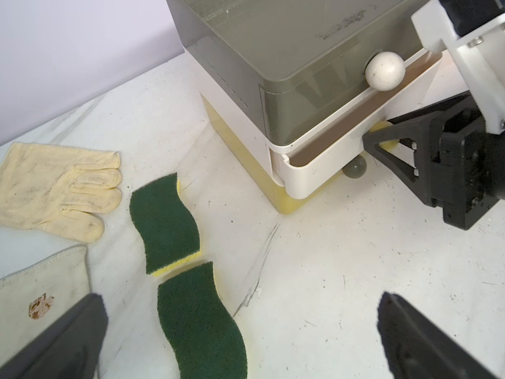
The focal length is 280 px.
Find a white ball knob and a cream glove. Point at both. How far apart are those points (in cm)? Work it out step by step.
White ball knob: at (386, 66), depth ≈ 21.4 cm
Cream glove: at (47, 184), depth ≈ 44.0 cm
Difference in the image plane ≈ 43.0 cm
Depth difference = 44.0 - 21.4 = 22.6 cm
Distance = √(difference in the image plane² + depth difference²) = √(43.0² + 22.6²) = 48.6 cm
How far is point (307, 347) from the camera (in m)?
0.29
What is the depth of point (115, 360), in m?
0.31
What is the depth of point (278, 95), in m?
0.19
